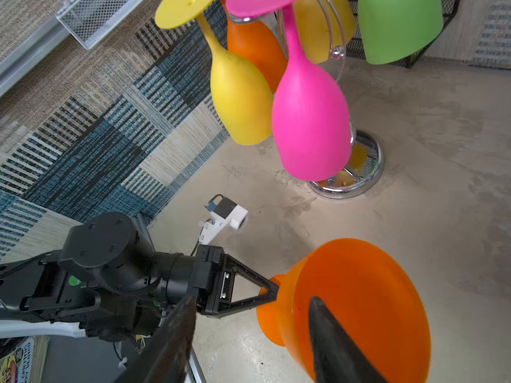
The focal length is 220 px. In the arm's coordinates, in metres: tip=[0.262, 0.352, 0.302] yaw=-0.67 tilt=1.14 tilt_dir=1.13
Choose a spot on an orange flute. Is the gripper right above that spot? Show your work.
Orange flute: pixel (253, 41)
Spot straight below the gripper: (284, 323)
Gap right in the picture ≈ -0.013 m
Gap up in the picture ≈ 0.330 m
Picture right, in the arm's axes = (cos(yaw), sin(yaw)) = (cos(-0.67), sin(-0.67)) = (0.784, -0.621)
Picture up, in the arm's axes = (-sin(yaw), cos(yaw)) = (0.621, 0.784)
Move = gap right × picture right + gap up × picture up = -0.013 × (0.784, -0.621) + 0.330 × (0.621, 0.784) = (0.195, 0.267) m
New position = tip + move = (0.262, 0.352) + (0.195, 0.267) = (0.457, 0.619) m
Length of the move = √(0.195² + 0.267²) = 0.331 m
Lined up (within 0.02 m)? 0.331 ≥ 0.02, so no
